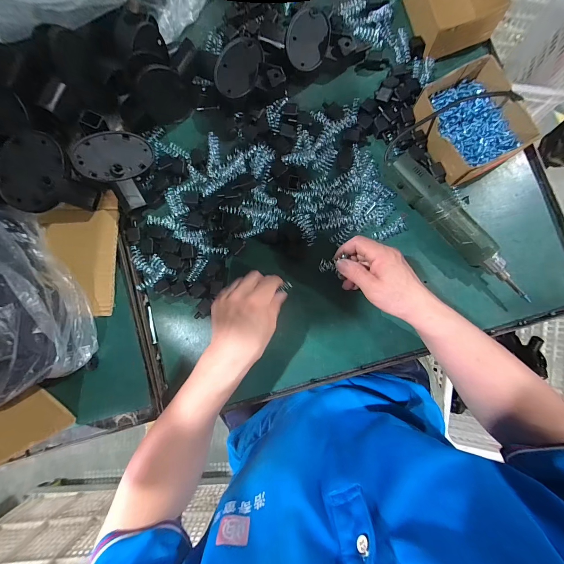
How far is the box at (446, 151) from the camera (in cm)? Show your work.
Endpoints: (430, 156), (521, 102)
True size ≈ 15.1 cm
Apparent size = √((521 − 430)² + (156 − 102)²) = 106 px
Focal length ≈ 260 px
Distance = focal length × true size / apparent size = 260 × 15.1 / 106 = 37.0 cm
